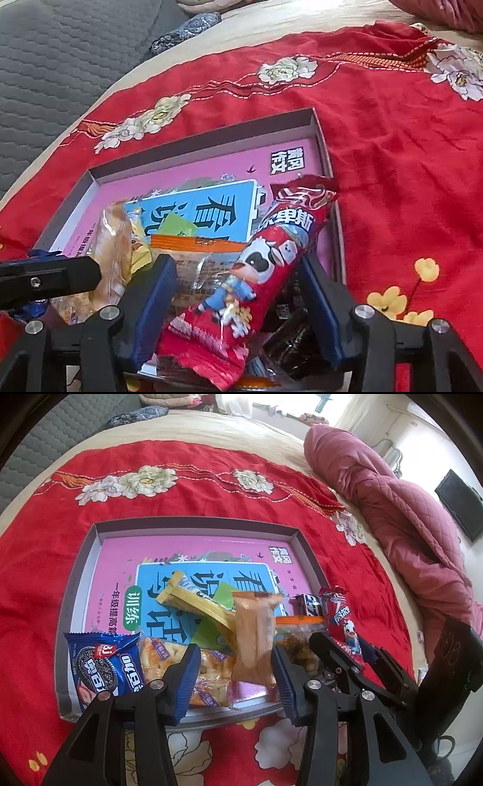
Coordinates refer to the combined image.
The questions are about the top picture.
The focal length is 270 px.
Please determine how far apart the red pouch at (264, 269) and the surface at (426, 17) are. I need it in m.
0.682 meters
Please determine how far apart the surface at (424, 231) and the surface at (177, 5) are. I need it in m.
1.868 meters
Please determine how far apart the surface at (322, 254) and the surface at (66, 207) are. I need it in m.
0.300 meters
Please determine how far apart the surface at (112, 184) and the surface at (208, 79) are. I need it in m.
0.270 meters
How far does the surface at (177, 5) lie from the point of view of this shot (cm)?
141.4 centimeters
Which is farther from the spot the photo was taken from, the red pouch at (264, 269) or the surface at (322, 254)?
the surface at (322, 254)
